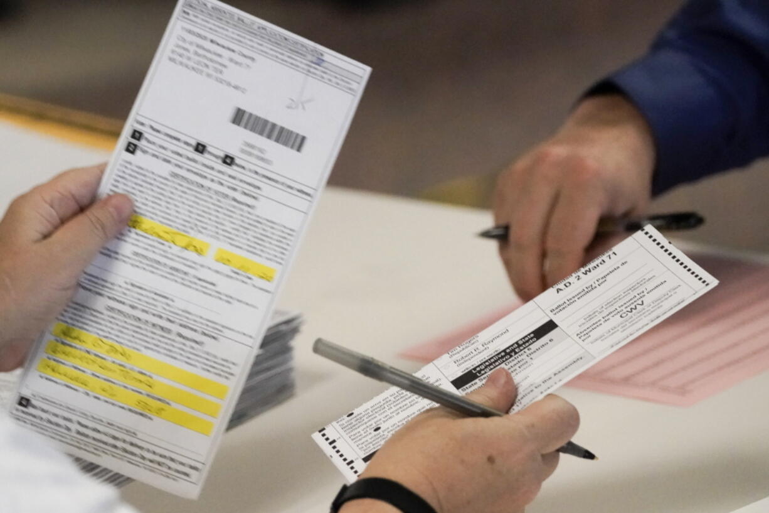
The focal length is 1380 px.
(1) Figure out the length of the black pen at (418, 387). Report lengths in centimeters.
Solution: 14 cm
(2) How far does the paper ballot strip at (540, 340) lie from the point of view of this shot? Report lengths in centimeters.
Solution: 68 cm
(3) How far does the black pen at (418, 387) lie from the point of view of this shot? Report lengths in centimeters.
Solution: 65 cm
(4) I'm curious how long the paper ballot strip at (540, 340) is. Report lengths in centimeters.
Solution: 20 cm
